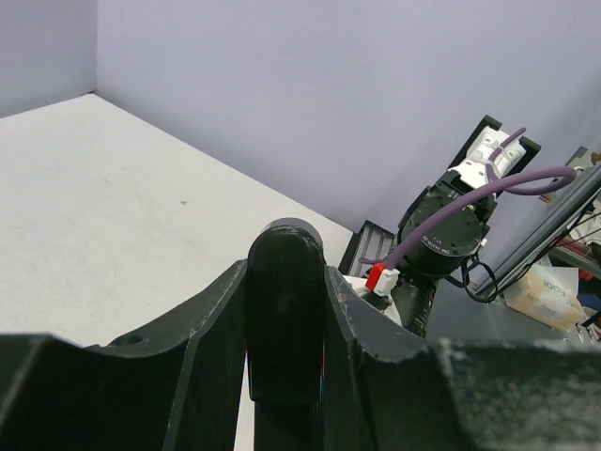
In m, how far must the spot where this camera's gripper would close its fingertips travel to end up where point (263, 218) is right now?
0.604

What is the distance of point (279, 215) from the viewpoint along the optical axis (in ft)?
2.535

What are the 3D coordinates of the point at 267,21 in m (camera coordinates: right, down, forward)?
(-0.060, -0.397, 0.698)

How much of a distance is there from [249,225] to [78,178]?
0.313m

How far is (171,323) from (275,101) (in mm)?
749

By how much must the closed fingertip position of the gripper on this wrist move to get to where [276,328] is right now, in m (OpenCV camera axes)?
(-0.003, 0.018, -0.018)

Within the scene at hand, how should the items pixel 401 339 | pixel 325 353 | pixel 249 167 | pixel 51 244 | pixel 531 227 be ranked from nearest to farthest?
1. pixel 401 339
2. pixel 325 353
3. pixel 51 244
4. pixel 531 227
5. pixel 249 167

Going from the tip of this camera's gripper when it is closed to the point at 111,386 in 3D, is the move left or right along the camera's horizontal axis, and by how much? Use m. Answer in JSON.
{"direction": "left", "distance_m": 0.020}

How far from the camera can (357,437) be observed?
65mm

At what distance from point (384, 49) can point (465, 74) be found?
149 millimetres

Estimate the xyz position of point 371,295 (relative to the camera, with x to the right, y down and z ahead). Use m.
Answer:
(0.051, 0.046, 0.261)

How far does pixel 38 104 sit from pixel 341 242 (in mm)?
709

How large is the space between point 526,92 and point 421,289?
495mm

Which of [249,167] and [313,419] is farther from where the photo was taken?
[249,167]

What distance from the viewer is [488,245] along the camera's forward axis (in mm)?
790

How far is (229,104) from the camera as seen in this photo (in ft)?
2.665

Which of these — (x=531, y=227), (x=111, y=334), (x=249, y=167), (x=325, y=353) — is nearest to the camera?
(x=325, y=353)

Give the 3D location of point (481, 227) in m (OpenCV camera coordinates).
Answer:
(0.152, -0.002, 0.306)

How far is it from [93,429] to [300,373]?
0.317ft

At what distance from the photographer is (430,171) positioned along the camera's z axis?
0.749 m

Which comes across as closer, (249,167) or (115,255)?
(115,255)

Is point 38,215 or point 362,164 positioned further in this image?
point 362,164

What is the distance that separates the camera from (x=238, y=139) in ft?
2.785

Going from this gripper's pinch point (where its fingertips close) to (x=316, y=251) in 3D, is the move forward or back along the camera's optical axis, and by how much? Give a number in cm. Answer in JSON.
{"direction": "back", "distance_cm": 2.1}

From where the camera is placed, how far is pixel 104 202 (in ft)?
2.065

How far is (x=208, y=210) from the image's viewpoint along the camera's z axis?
707 millimetres

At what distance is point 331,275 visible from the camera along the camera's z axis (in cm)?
12.5
